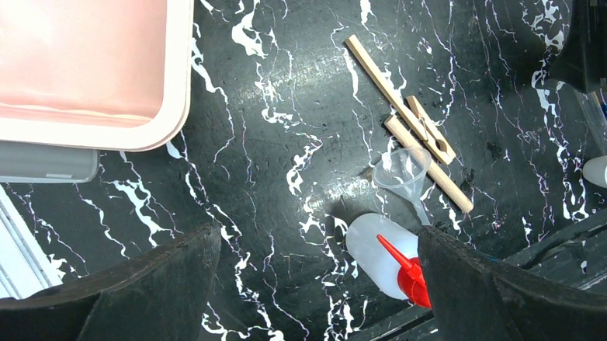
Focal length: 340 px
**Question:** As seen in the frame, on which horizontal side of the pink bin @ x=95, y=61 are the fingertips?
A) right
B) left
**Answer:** A) right

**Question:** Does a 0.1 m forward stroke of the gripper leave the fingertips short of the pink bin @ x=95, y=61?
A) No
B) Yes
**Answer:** B) Yes

